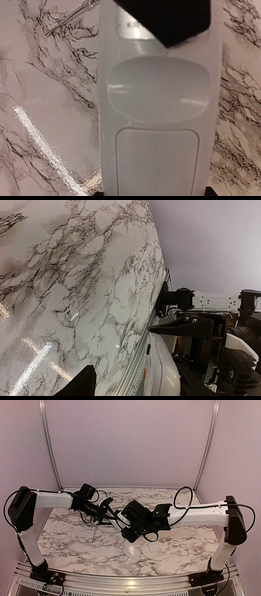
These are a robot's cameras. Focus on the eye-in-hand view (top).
Say the depth of the remote at <157, 121>.
2.4 inches
I'm checking: pixel <213, 108> further than 3 inches from the camera?
no
Next: pixel <174, 131> or pixel <23, 16>, which is closer to the camera?
pixel <174, 131>
what is distance of pixel <193, 113> to the camera
2.4 inches
